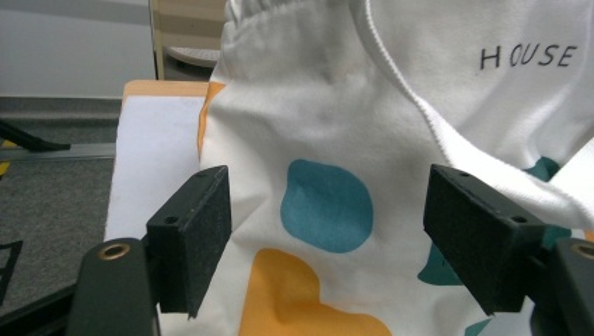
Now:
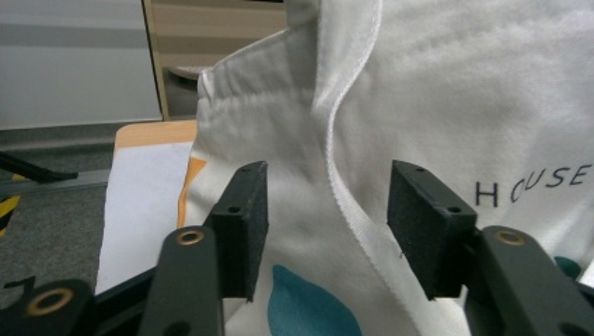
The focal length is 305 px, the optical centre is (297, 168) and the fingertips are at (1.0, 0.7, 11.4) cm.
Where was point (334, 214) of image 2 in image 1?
[353, 102]
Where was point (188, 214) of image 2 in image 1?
[208, 128]
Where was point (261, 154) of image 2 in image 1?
[284, 66]
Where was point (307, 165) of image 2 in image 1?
[328, 67]
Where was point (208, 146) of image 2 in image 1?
[229, 68]
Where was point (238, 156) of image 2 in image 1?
[260, 73]
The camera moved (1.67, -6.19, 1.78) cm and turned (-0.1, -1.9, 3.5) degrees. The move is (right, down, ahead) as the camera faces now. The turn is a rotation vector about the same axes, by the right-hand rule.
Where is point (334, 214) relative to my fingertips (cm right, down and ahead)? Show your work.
Same point in image 1: (353, 102)
Lens distortion: small
Without the rotation = (353, 102) rotated by (0.1, 1.9, -3.5) degrees = (359, 97)
Shift in y = 97 − 214 = -117 px
Pixels from centre = 97 − 168 = -71 px
Depth = (focal length × move down − pixels from centre × move ahead) ÷ shift = (305 × (-6.19) − (-71) × 1.78) ÷ (-117) = (-1887.95 − (-126.38)) ÷ (-117) = -1761.57 ÷ (-117) = 15.1 cm
Right of the camera = (x − centre x) × depth ÷ focal length = (334 − 297) × 15.1 ÷ 305 = 1.8 cm
Down from the camera = (y − centre y) × depth ÷ focal length = (214 − 168) × 15.1 ÷ 305 = 2.3 cm
Offset = (right, down, depth) − fingertips = (1.8, 2.3, 15.1) − (1.0, 0.7, 11.4) = (0.8, 1.6, 3.7) cm
Between the fingers? no
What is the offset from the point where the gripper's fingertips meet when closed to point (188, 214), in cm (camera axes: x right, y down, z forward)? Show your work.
Same point in image 1: (208, 128)
Lens distortion: small
Without the rotation = (208, 128) rotated by (0.1, 1.9, -3.5) degrees = (217, 133)
Shift in y = 133 − 214 = -81 px
Pixels from centre = 133 − 168 = -35 px
Depth = (focal length × move down − pixels from centre × move ahead) ÷ shift = (305 × (-6.19) − (-35) × 1.78) ÷ (-81) = (-1887.95 − (-62.3)) ÷ (-81) = -1825.65 ÷ (-81) = 22.5 cm
Right of the camera = (x − centre x) × depth ÷ focal length = (188 − 297) × 22.5 ÷ 305 = -8.0 cm
Down from the camera = (y − centre y) × depth ÷ focal length = (214 − 168) × 22.5 ÷ 305 = 3.4 cm
Offset = (right, down, depth) − fingertips = (-8.0, 3.4, 22.5) − (1.0, 0.7, 11.4) = (-9.0, 2.7, 11.1) cm
Between the fingers? no
